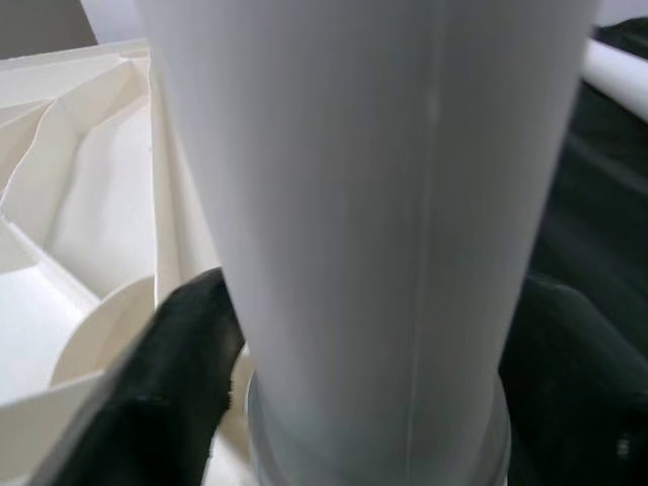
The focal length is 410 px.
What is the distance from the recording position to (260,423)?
0.241 feet

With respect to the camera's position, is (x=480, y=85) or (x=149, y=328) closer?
(x=480, y=85)

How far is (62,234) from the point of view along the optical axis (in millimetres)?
243

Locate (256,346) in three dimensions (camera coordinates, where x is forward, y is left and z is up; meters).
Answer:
(0.064, 0.011, -0.017)

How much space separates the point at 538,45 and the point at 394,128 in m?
0.019

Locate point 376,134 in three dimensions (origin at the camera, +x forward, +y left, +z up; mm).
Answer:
(45, -6, 11)

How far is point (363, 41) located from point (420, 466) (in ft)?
0.195

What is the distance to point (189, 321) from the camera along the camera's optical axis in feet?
0.220

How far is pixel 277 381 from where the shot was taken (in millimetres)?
63

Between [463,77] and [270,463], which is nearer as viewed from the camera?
[463,77]

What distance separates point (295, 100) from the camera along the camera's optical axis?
4.5 cm

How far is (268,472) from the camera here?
0.232 feet

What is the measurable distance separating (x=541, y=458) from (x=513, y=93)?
0.053 m

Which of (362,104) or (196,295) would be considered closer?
(362,104)

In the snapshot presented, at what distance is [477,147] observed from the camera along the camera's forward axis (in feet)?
0.155

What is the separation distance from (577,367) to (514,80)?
4.3cm

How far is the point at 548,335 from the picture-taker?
65mm

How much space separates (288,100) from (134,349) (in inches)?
1.76

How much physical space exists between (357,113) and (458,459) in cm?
5.5

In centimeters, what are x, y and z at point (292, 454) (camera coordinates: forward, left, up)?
(6.8, 0.5, -3.6)

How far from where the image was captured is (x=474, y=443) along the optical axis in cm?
6.5
